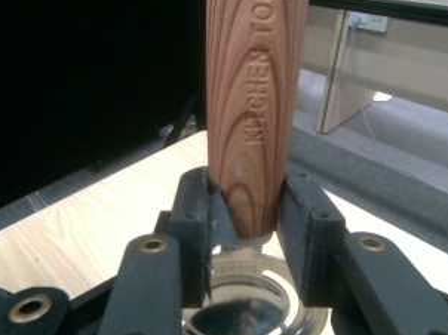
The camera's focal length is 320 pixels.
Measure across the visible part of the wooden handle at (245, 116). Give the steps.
Physical span ≈ 2.2 cm
Edges: (208, 116), (291, 116)
Apparent span = 291 − 208 = 83 px
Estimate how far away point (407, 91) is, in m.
1.688
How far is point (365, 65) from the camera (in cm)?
177.7
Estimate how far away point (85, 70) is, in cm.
109.2
